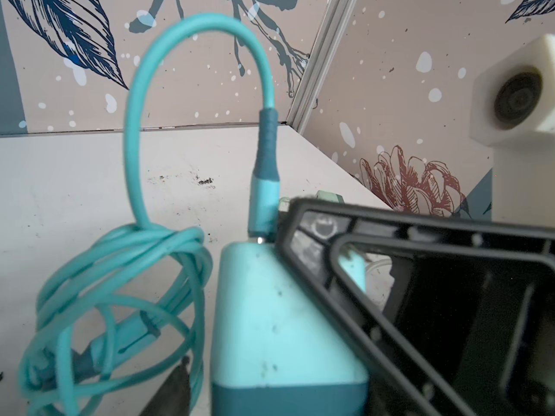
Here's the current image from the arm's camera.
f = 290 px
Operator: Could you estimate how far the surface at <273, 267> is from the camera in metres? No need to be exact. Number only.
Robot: 0.07
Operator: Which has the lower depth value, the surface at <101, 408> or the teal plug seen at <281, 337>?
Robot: teal plug seen at <281, 337>
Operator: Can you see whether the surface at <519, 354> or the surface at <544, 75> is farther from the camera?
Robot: surface at <544, 75>
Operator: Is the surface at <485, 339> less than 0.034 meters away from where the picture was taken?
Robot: No.
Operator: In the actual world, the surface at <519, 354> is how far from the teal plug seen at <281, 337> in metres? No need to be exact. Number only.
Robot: 0.06
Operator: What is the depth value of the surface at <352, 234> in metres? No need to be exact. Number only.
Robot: 0.07
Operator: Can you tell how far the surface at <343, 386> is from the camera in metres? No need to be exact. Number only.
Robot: 0.07
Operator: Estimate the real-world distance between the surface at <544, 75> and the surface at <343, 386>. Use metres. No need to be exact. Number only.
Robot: 0.12
